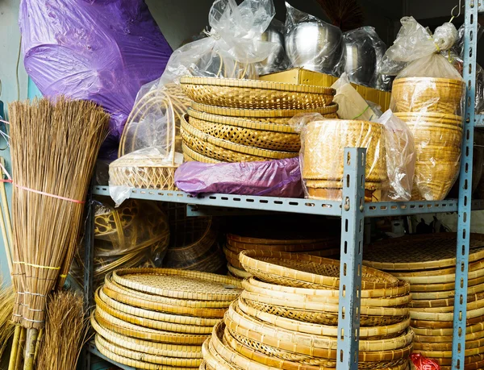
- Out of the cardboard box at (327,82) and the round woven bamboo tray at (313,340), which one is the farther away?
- The cardboard box.
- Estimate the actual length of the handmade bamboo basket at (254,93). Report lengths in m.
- 0.396 meters.
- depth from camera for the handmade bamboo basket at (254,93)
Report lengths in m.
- 2.001 meters.
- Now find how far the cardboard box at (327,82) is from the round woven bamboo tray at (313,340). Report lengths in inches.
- 34.6 inches.
